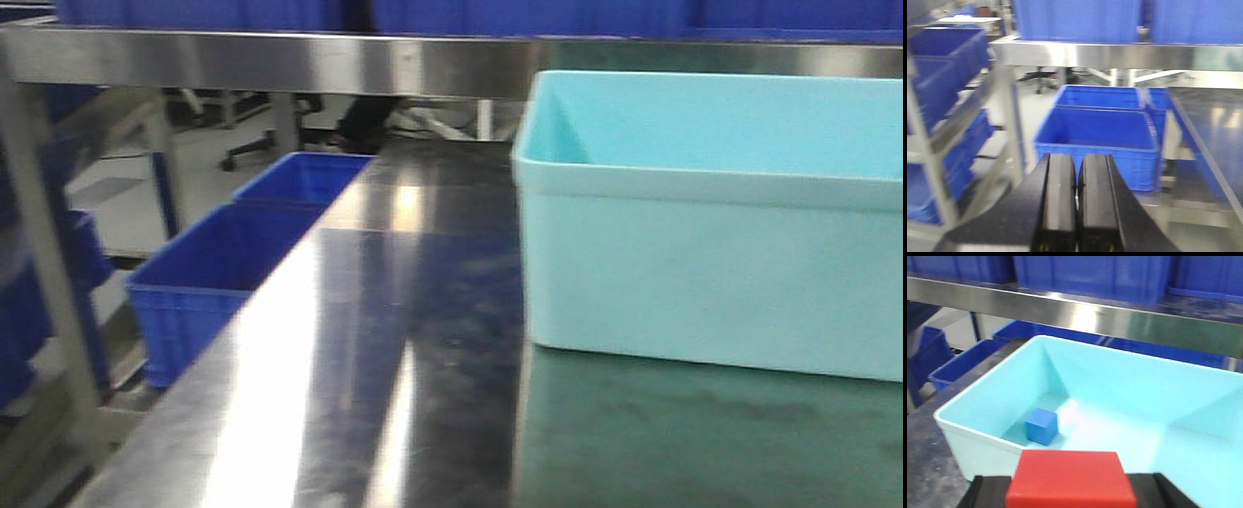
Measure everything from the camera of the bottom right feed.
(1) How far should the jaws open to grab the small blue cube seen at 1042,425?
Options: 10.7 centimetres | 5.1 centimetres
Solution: 5.1 centimetres
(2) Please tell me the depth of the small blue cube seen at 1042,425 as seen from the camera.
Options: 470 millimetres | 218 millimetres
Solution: 470 millimetres
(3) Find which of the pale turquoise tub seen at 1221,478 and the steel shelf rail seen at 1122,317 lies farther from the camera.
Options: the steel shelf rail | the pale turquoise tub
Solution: the steel shelf rail
